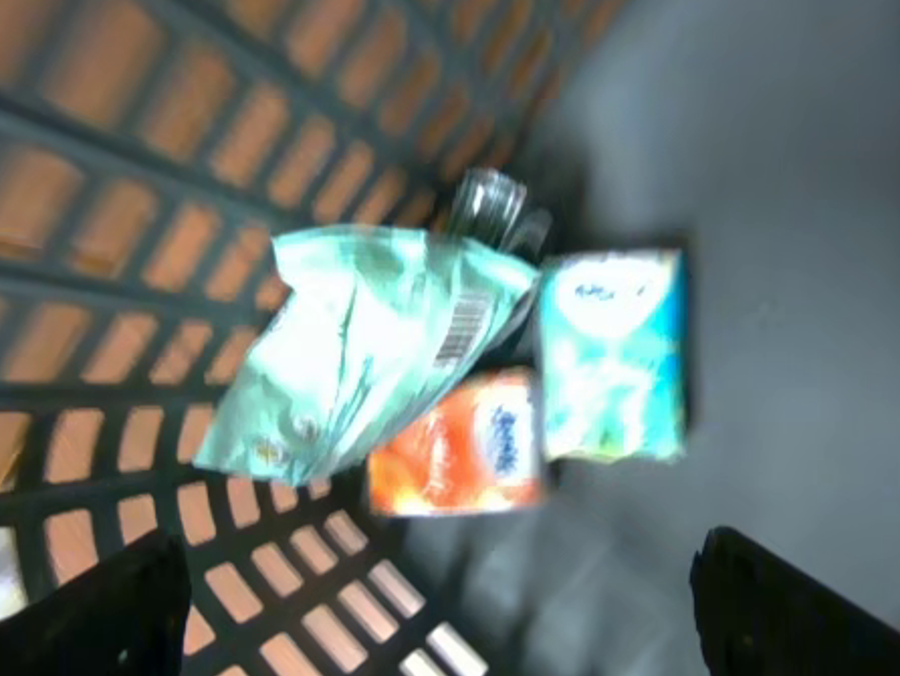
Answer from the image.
Input: If the gripper were directly over the barcode but should be over the packet @ 612,305, which way should it shift to correct the error, left or right?
Output: Right.
Input: After turning this image a quarter turn clockwise, is the packet @ 612,305 below or above the barcode?
Output: Below.
